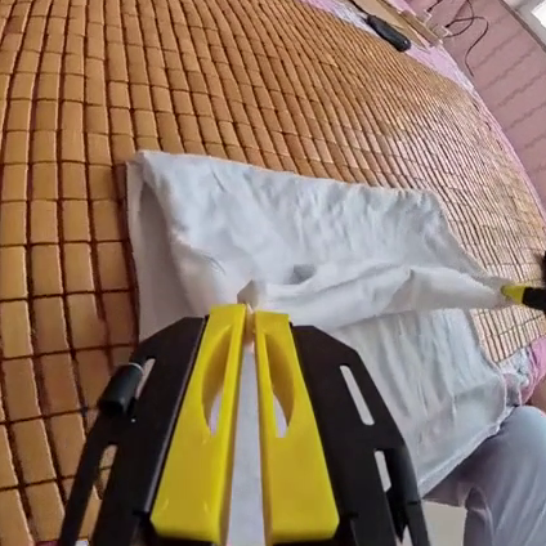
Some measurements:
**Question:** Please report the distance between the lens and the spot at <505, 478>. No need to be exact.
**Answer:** 0.42 meters

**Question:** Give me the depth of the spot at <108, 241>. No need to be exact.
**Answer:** 0.27 meters

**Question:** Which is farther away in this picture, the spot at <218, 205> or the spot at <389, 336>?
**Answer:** the spot at <389, 336>

